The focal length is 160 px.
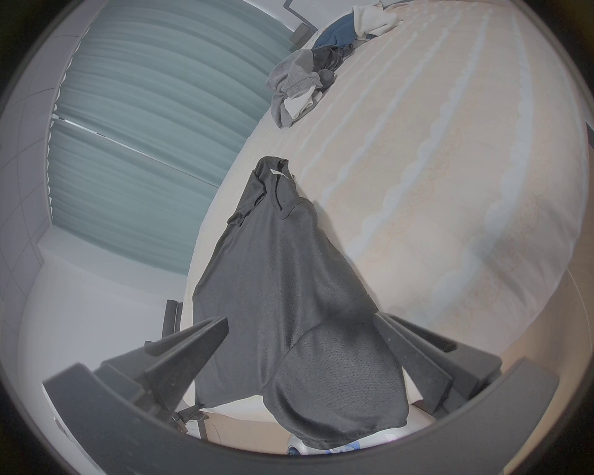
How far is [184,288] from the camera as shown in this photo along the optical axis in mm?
2120

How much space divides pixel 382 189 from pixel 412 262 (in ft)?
0.24

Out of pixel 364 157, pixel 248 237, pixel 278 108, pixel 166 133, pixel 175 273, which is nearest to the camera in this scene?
pixel 364 157

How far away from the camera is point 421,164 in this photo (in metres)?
0.11

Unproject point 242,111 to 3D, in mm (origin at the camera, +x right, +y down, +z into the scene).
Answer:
(-502, -1174, 1210)

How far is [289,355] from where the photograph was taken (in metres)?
0.14

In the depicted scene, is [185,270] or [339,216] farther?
[185,270]

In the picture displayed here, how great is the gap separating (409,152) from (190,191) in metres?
1.94

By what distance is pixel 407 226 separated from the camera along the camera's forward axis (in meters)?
0.11

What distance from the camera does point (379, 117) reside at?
6.30 inches

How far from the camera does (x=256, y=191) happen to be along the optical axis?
0.33 m

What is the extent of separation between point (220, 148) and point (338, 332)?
1.75 metres

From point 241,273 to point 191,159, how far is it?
64.37 inches

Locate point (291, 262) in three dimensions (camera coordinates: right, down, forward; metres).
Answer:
(-0.005, 0.029, 0.186)

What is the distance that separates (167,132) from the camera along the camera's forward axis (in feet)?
3.51

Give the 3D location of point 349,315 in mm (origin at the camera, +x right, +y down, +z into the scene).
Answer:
(40, 59, 111)

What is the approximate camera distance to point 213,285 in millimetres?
411

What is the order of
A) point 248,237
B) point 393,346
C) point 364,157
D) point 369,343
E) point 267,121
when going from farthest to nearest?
point 267,121
point 248,237
point 364,157
point 369,343
point 393,346

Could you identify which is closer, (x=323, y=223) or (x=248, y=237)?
(x=323, y=223)

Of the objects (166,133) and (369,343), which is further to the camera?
(166,133)

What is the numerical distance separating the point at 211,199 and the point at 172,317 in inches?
66.38

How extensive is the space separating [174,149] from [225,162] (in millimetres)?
536

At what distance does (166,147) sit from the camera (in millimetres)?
1150
